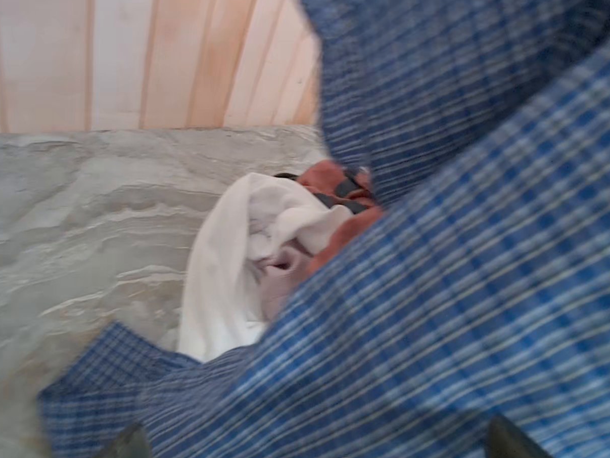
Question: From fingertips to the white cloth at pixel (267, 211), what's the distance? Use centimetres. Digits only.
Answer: 24.5

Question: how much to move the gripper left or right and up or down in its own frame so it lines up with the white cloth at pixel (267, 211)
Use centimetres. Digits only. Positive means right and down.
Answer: (-4.4, 3.3)

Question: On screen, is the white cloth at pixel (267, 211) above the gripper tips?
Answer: yes

